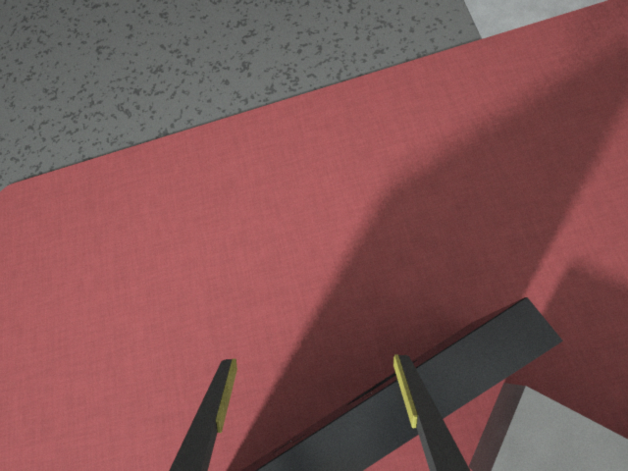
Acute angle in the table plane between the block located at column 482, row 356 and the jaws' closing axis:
29°
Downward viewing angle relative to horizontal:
70°
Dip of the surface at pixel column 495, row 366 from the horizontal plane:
0°
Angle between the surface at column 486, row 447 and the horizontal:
90°
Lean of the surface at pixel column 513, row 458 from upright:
90°
